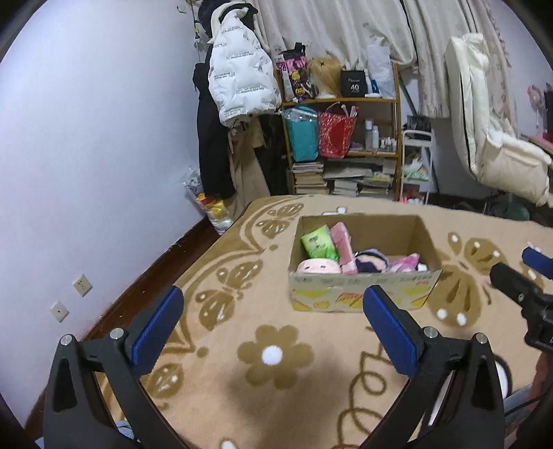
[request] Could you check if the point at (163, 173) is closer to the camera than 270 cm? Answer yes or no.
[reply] Yes
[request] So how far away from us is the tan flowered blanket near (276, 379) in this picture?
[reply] Roughly 25.5 cm
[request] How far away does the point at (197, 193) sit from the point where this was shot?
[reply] Roughly 124.0 cm
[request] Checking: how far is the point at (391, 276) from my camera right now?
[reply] Roughly 26.1 cm
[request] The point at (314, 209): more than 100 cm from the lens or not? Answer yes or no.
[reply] No
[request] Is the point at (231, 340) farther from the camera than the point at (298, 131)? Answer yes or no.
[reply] No
